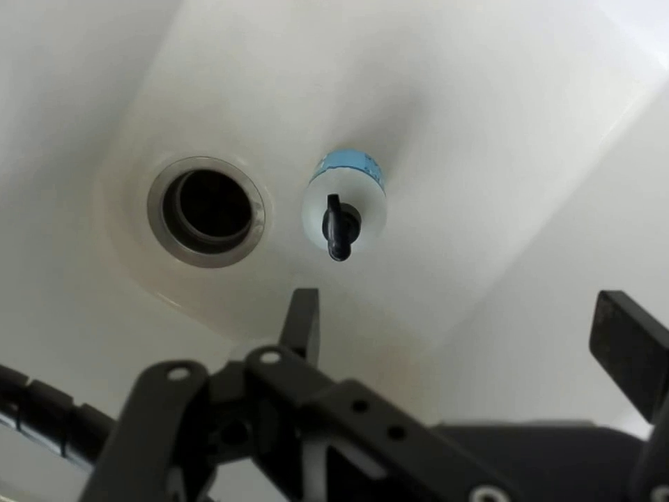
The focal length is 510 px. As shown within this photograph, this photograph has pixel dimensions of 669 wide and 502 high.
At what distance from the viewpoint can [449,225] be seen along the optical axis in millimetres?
498

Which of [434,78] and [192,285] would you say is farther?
[192,285]

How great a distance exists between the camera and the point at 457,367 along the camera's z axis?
498 millimetres

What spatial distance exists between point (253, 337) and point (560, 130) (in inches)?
14.56

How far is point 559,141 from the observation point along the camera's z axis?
1.523 ft

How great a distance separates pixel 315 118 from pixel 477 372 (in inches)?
11.02

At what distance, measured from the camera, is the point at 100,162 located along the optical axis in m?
0.48

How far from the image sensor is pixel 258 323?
1.799ft

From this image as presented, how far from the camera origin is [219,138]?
0.48 m

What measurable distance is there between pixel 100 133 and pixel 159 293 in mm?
166

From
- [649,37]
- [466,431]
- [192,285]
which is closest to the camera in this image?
[466,431]

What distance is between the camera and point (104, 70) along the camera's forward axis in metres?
0.44

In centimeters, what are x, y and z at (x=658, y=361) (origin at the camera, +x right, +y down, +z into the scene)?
(8.0, 2.7, 12.3)

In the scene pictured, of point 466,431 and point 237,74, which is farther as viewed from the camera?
point 237,74

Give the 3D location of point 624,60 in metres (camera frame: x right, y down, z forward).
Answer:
(0.254, -0.167, 0.439)

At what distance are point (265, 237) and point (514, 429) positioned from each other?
0.43m

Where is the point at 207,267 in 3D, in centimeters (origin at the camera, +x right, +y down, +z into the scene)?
(-13.0, 1.7, 52.9)

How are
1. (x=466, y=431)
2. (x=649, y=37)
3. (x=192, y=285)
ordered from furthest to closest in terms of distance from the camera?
(x=192, y=285), (x=649, y=37), (x=466, y=431)

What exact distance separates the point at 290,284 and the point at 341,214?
8.87 inches

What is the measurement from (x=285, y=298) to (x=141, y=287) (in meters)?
0.15

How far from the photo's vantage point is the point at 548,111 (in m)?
0.46

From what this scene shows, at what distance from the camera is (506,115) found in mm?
458
